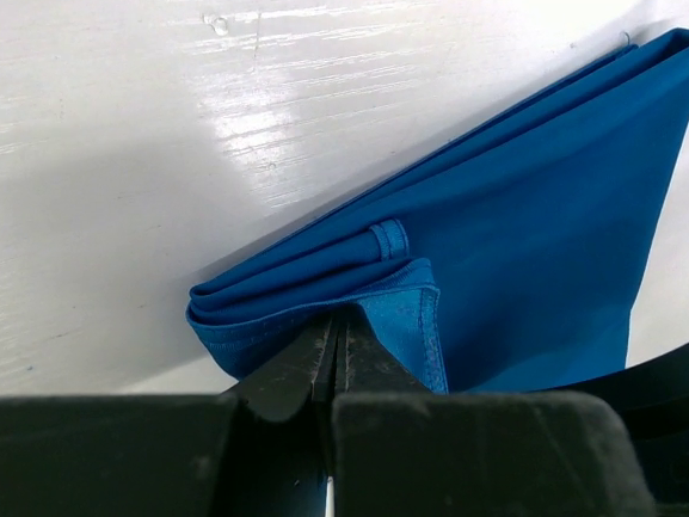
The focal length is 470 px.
Q: How far away does the spot at pixel (270, 325) sit from the point where this was shot? Use mm. Leave out the unit.
A: 124
Q: farther from camera: the spot at pixel (375, 179) or the spot at pixel (44, 404)?
A: spot at pixel (375, 179)
Q: By how much does the camera's distance to the spot at pixel (615, 123) exceed its distance to the spot at pixel (600, 2)? Use mm. Leave out the unit.
A: 25
Q: Estimate the true distance between the spot at pixel (375, 179) and the spot at pixel (44, 404). Use mm. Leave out the unit.
A: 110
Q: dist the spot at pixel (615, 123) to the spot at pixel (534, 296)? Use mm. Leave out the unit.
A: 79
Q: What's the range from the camera to the spot at pixel (580, 24)? Use mm. Leave out the unit.
A: 139
Q: What distance is the spot at pixel (534, 296) from the camera at? Use mm. Leave out the unit.
A: 205
